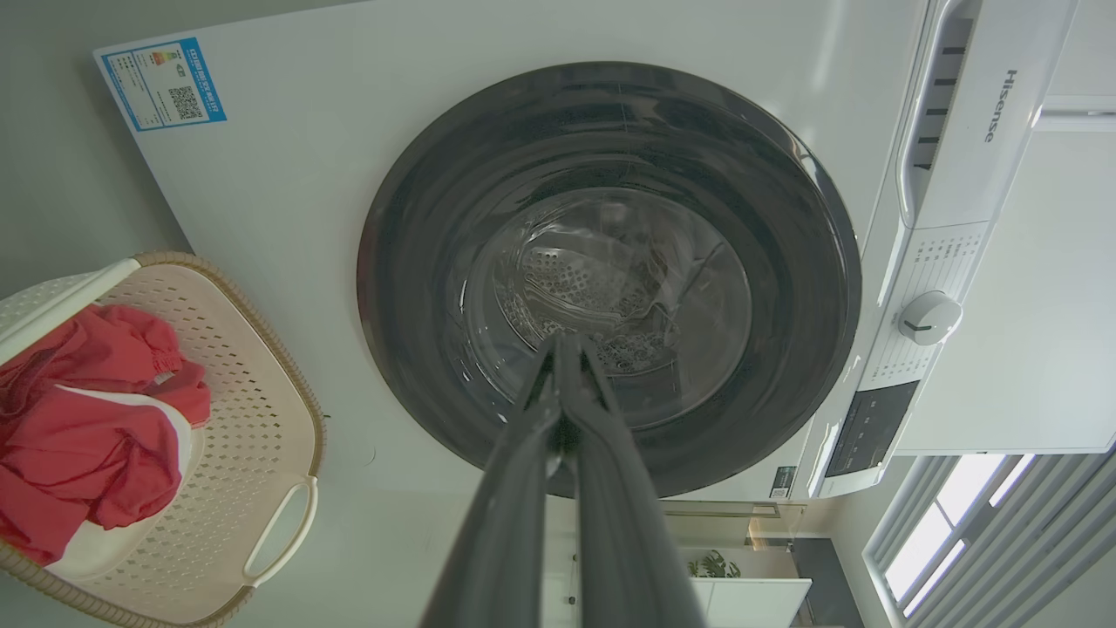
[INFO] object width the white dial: 5.3 cm
